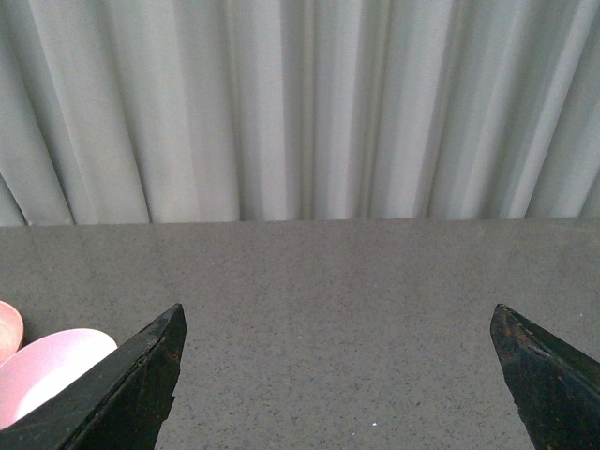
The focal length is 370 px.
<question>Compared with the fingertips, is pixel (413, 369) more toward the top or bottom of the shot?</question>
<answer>bottom</answer>
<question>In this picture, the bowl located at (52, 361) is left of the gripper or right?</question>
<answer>left</answer>
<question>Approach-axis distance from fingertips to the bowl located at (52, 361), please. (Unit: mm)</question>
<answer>206</answer>
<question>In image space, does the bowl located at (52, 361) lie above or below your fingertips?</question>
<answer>below</answer>
